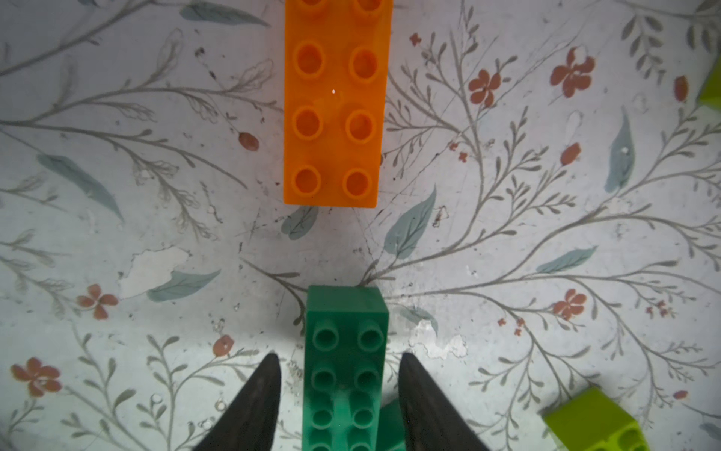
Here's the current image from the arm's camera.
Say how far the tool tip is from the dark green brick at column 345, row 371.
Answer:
0.2 cm.
